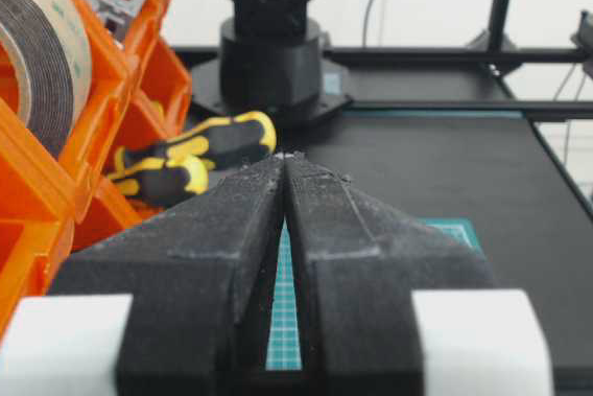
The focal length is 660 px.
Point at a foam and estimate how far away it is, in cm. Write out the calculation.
Pixel: (32, 51)
Endpoints: (0, 44), (76, 10)
Apparent span = √((76 − 0)² + (44 − 10)²) = 83 px
True span ≈ 3.2 cm
Distance = focal length × true span / apparent span = 660 × 3.2 / 83 = 25.4 cm
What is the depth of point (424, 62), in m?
0.96
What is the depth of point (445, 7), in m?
2.01
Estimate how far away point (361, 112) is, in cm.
82.2
